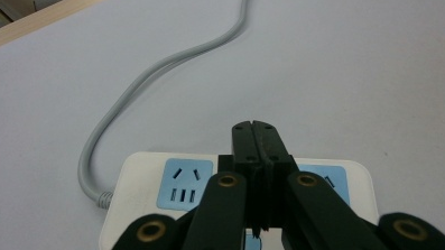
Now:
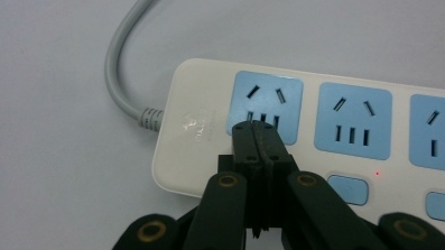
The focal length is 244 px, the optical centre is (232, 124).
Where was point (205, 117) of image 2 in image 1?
[142, 195]
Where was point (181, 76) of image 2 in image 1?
[127, 166]
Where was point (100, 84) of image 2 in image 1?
[75, 175]
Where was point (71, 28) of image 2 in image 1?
[59, 134]
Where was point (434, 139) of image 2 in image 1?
hidden
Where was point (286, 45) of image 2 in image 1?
[215, 134]
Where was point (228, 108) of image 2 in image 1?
[159, 187]
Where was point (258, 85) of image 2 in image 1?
[181, 168]
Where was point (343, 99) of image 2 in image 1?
hidden
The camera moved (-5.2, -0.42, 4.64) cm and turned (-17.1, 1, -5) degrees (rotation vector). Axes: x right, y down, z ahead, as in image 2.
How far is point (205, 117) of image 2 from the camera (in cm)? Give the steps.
Match in image 1: (142, 195)
Lens distortion: small
Without the rotation = (142, 195) rotated by (17.1, -1, 5) degrees = (138, 113)
Shift in x = 138 - 205 = -67 px
Pixels from centre = 138 - 232 = -94 px
Depth = (focal length * move right - pixels from centre * move ahead) / shift = (244 * (-5.2) - (-94) * 4.64) / (-67) = (-1268.8 - (-436.16)) / (-67) = -832.64 / (-67) = 12.4 cm
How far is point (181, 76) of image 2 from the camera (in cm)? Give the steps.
Match in image 1: (127, 166)
Lens distortion: small
Without the rotation = (127, 166) rotated by (17.1, -1, 5) degrees = (122, 83)
Shift in x = 122 - 181 = -59 px
Pixels from centre = 122 - 232 = -110 px
Depth = (focal length * move right - pixels from centre * move ahead) / shift = (244 * (-5.2) - (-110) * 4.64) / (-59) = (-1268.8 - (-510.4)) / (-59) = -758.4 / (-59) = 12.9 cm
